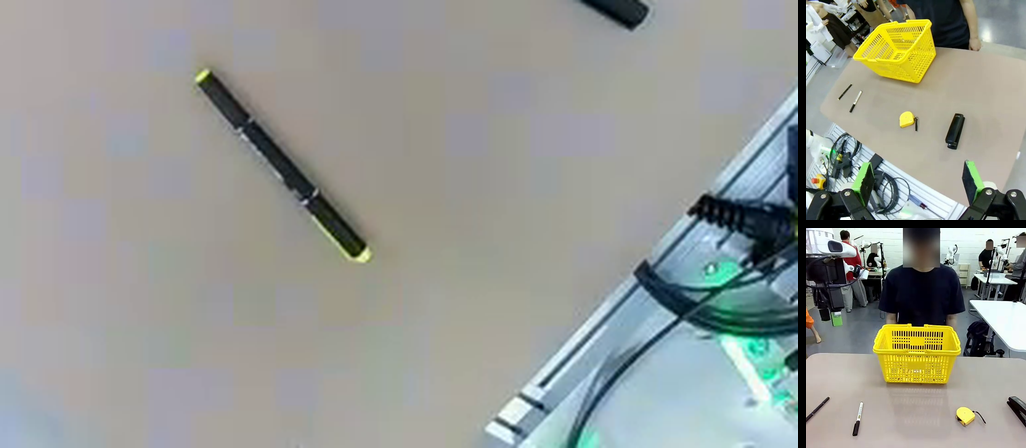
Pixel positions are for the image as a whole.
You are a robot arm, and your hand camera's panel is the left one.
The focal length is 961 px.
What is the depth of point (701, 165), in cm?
52.8
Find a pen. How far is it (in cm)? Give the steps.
Location: (282, 165)
Edge pixels: (199, 73), (365, 259)
Size in pixels = √((365 − 199)² + (259 − 73)²) = 249 px
Real size ≈ 13.3 cm
Depth = focal length × real size ÷ size in pixels = 961 × 13.3 ÷ 249 = 51.3 cm
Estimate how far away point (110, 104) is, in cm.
46.3
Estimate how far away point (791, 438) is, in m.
0.67
